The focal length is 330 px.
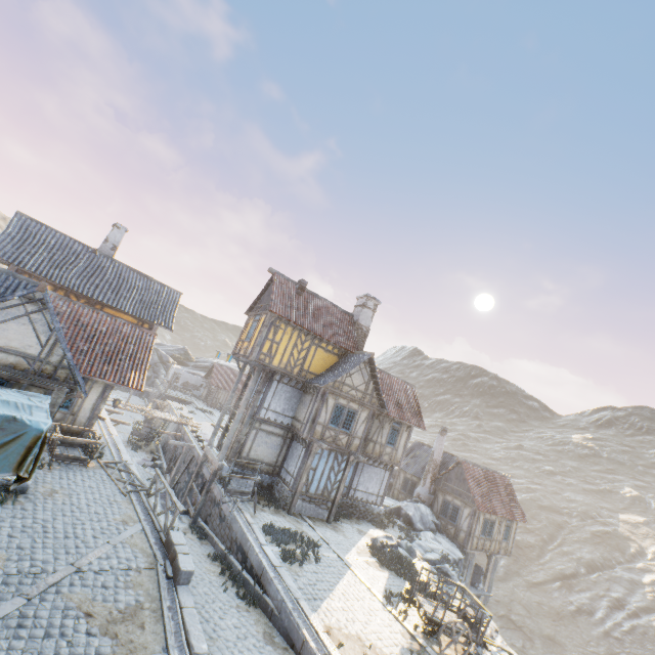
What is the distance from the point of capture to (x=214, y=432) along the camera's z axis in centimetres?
2106

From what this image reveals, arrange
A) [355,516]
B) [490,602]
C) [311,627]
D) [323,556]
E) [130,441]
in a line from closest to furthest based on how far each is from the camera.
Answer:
1. [311,627]
2. [323,556]
3. [355,516]
4. [130,441]
5. [490,602]

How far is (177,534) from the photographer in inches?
420

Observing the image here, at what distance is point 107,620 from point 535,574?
5280 cm

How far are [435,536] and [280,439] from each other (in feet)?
43.0

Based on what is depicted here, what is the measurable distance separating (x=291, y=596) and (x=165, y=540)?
4462 mm

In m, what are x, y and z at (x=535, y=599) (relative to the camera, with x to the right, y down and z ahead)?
(24.17, 31.53, 38.00)

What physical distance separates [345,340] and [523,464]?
74866mm

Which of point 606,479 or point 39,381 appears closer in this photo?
point 39,381

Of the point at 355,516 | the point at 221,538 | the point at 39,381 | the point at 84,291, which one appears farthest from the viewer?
the point at 355,516

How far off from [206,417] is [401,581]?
2837 centimetres

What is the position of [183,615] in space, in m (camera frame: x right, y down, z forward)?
(-3.55, 7.11, 8.09)

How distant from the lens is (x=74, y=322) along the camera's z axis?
16.4m

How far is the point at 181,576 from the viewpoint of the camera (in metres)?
9.06

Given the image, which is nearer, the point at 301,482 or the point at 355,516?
the point at 301,482

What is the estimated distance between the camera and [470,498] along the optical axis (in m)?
25.7

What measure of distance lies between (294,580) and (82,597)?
6.66 meters

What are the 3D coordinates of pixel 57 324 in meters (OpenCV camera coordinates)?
(-8.79, -0.08, 10.68)

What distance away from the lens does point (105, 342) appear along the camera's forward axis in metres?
17.1

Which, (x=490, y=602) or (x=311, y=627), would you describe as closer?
(x=311, y=627)

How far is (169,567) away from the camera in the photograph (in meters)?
9.62

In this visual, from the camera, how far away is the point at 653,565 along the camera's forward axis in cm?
4394

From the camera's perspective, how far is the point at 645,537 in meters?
50.8
